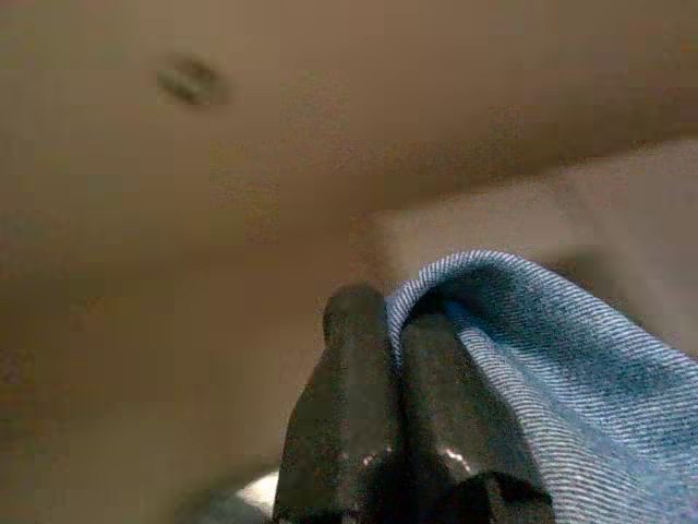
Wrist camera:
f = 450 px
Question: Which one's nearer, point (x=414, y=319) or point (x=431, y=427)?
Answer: point (x=431, y=427)

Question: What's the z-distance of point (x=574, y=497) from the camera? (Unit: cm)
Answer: approximately 6.1 centimeters

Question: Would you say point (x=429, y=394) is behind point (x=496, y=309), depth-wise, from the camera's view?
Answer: no

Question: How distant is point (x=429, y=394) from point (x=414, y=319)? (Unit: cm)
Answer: approximately 1.9 centimeters

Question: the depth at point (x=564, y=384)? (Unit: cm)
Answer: approximately 8.7 centimeters

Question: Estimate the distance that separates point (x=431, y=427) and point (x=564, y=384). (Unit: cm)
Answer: approximately 4.3 centimeters

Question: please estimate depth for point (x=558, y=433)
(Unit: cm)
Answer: approximately 7.2 centimeters

